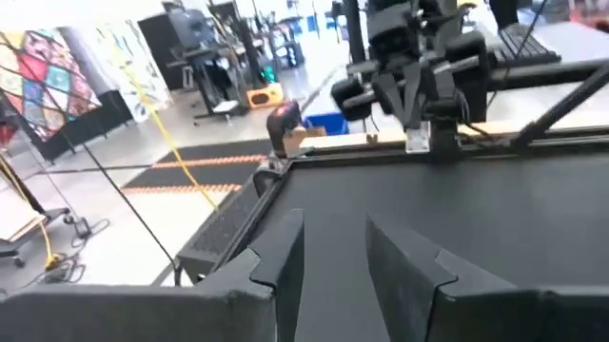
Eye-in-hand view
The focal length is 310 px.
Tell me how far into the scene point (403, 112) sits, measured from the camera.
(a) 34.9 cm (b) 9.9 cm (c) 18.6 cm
(a) 34.9 cm

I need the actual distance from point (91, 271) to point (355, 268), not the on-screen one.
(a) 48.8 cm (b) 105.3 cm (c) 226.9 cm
(c) 226.9 cm

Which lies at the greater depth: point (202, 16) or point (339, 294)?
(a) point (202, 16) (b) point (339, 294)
(a) point (202, 16)

